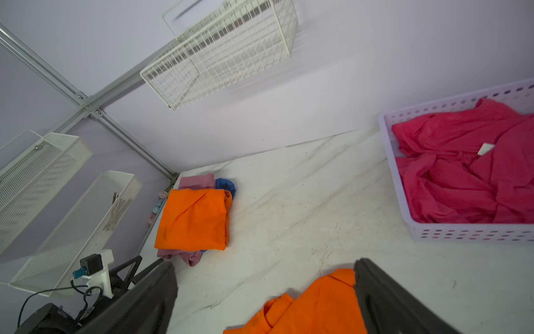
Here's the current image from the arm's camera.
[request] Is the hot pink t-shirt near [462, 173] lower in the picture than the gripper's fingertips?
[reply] no
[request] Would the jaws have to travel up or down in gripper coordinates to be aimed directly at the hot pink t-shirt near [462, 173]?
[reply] down
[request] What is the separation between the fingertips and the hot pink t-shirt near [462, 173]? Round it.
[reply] approx. 42 centimeters
